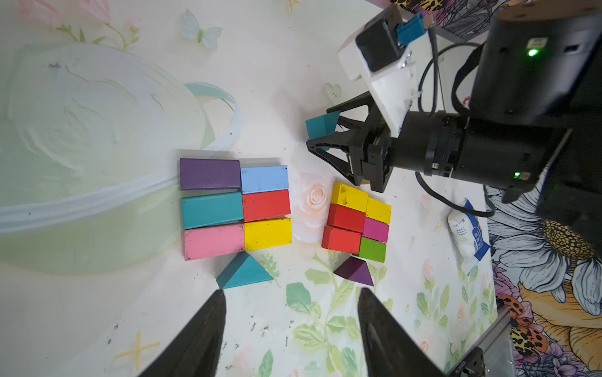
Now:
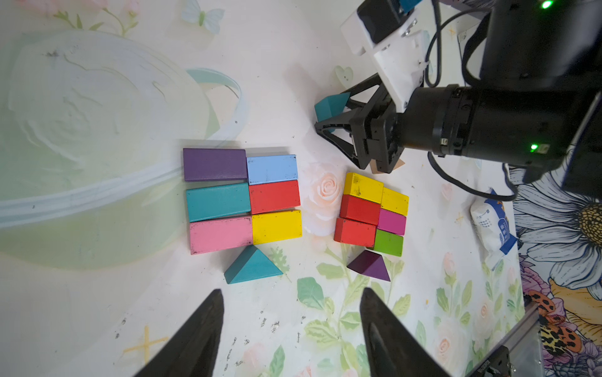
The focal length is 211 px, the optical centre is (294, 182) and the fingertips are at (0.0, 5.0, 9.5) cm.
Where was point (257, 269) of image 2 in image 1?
[248, 274]
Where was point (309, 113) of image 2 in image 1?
[300, 127]
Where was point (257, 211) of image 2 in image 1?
[250, 219]
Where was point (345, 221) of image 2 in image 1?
[333, 228]
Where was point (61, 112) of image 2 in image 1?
[60, 121]
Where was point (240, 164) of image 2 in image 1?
[234, 174]
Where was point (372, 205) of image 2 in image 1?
[357, 214]
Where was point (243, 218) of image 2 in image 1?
[236, 226]
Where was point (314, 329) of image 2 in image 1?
[301, 333]
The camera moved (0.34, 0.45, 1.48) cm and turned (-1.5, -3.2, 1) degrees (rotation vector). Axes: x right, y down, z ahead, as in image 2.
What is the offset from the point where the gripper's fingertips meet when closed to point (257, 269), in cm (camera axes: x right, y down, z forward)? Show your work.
Same point in image 1: (248, 274)
Lens distortion: small
Corrected for the turn = (248, 274) rotated by (1.5, 3.2, -1) degrees = (262, 267)
Disparity in x = 262 - 257 = 5 px, too small to triangulate
Estimated depth: about 21.2 cm
Right of the camera: about -3.7 cm
Down from the camera: about 8.1 cm
Offset = (right, down, depth) - fingertips = (-3.7, 8.1, 21.2) - (0.0, 5.0, 9.5) = (-3.7, 3.1, 11.7) cm
Would the fingertips close on that exact spot? no
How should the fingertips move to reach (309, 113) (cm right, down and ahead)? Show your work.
Same point in image 1: (300, 127)
Lens distortion: small
Corrected for the turn = (300, 127) rotated by (1.5, 3.2, -1) degrees = (311, 121)
Disparity in y = 121 - 113 = 8 px, too small to triangulate
Estimated depth: about 28.3 cm
Right of the camera: about 2.0 cm
Down from the camera: about -8.6 cm
Offset = (right, down, depth) - fingertips = (2.0, -8.6, 28.3) - (0.0, 5.0, 9.5) = (2.0, -13.6, 18.8) cm
Would the fingertips close on that exact spot? no
